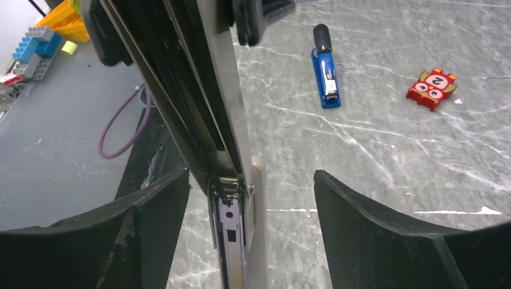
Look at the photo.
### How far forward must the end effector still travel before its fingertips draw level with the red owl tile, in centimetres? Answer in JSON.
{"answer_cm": 25.3}

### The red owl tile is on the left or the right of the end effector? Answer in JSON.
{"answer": "right"}

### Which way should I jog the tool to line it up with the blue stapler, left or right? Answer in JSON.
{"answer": "right"}

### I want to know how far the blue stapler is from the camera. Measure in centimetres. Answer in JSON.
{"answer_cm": 45.0}

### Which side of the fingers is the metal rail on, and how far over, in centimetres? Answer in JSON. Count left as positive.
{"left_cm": 1.0}

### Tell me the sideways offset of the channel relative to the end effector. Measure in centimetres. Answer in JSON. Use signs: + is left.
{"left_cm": 0.8}

